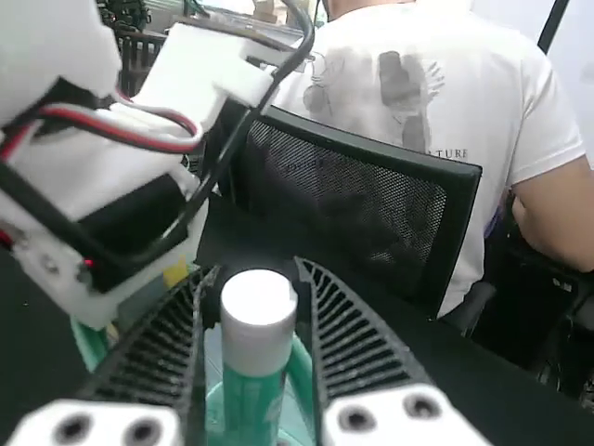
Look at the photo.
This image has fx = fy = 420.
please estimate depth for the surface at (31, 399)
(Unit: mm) About 284 millimeters.
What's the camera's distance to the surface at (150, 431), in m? About 0.073 meters.
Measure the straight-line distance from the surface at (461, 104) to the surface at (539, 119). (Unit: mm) About 97 millimeters.
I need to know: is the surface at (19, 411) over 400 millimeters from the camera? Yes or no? No.
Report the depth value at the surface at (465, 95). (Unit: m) About 0.503 meters.
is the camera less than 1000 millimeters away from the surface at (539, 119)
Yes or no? Yes.
